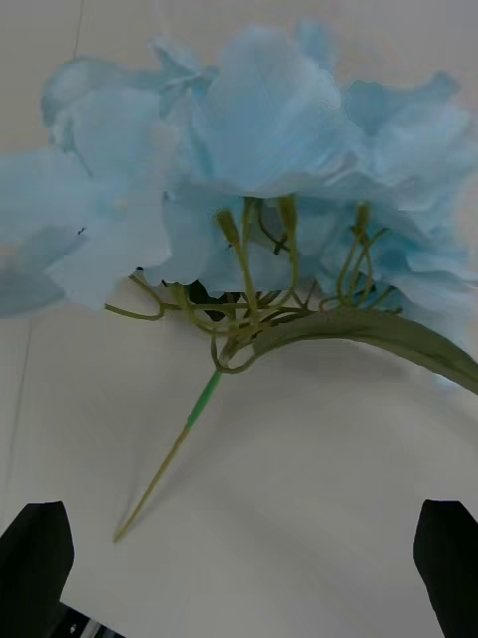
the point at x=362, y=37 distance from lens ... 162 millimeters
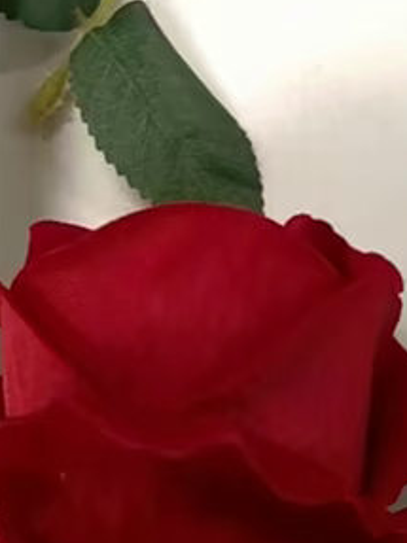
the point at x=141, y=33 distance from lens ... 172 millimeters
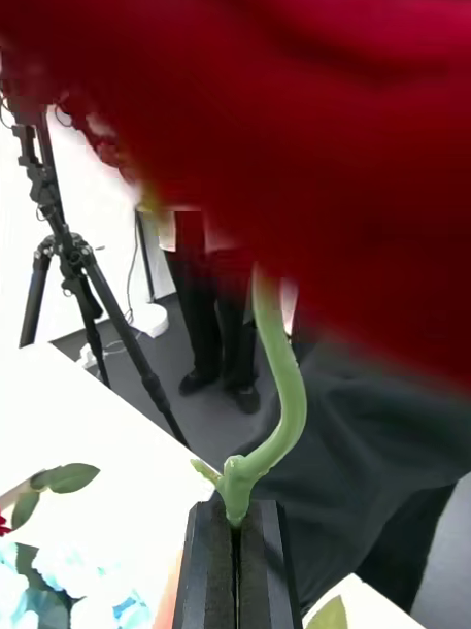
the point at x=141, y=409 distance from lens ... 1867 millimeters
